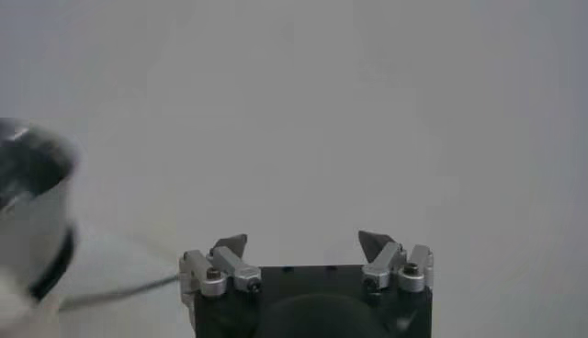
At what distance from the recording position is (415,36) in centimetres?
30.8

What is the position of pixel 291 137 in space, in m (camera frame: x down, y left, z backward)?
(-0.046, 0.006, -0.374)

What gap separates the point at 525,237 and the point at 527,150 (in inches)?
3.58

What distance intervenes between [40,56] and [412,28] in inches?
22.73

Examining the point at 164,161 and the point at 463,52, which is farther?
the point at 164,161

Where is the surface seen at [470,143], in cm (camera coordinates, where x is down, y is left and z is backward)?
(-3.2, -18.0, -31.1)

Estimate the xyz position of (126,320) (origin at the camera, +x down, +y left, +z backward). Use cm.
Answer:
(18.5, 21.6, -38.0)

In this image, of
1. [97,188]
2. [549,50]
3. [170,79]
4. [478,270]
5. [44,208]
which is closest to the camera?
[44,208]

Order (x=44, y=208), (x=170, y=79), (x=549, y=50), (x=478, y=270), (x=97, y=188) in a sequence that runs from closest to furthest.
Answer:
(x=44, y=208) < (x=549, y=50) < (x=478, y=270) < (x=170, y=79) < (x=97, y=188)

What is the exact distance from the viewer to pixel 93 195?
53.1 centimetres

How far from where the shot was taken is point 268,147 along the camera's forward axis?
38.8cm

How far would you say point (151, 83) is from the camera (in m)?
0.428

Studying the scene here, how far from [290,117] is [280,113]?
0.045 ft

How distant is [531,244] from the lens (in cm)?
31.0

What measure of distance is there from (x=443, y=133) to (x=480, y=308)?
20.3 centimetres

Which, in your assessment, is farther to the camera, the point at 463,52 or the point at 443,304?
the point at 443,304

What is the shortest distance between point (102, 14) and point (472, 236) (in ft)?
1.837

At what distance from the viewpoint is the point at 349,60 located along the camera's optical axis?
13.13 inches

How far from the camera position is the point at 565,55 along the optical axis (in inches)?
10.74

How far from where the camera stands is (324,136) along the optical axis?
36.0 cm

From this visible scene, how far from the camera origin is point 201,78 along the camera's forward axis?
1.311 ft

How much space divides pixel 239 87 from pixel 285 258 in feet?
0.769

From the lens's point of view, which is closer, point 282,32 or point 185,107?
point 282,32
